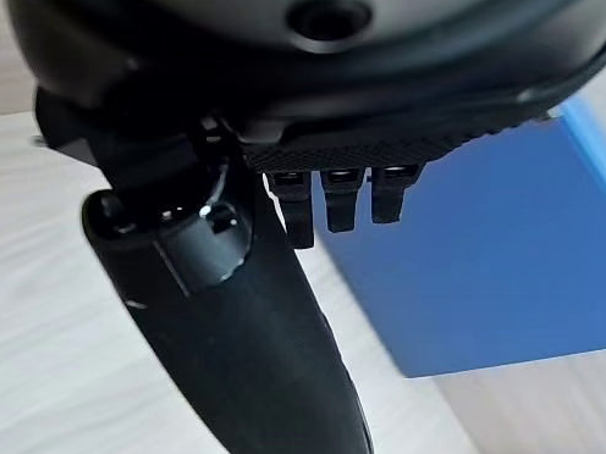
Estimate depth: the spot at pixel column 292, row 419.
0.072 m.
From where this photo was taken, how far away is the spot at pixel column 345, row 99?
0.055 m.
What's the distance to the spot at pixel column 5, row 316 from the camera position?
0.250 m.
